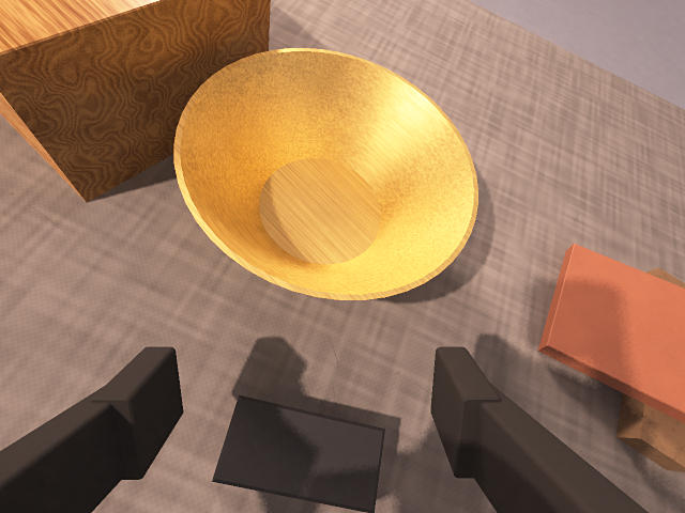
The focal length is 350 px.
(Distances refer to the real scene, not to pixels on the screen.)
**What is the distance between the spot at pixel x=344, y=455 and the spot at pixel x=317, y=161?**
154 millimeters

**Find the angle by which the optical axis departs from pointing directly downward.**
28 deg

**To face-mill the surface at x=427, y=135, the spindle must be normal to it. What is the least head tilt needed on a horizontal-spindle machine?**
34 deg

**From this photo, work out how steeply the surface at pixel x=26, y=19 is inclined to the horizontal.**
0 deg

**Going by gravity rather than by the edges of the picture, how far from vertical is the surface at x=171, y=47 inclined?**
0 deg

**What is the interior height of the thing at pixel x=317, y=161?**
46 millimeters

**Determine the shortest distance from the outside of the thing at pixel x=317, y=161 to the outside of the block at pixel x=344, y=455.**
48 millimeters

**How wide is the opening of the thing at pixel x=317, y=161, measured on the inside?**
131 millimeters

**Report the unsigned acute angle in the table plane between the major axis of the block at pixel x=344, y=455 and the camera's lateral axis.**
12 deg

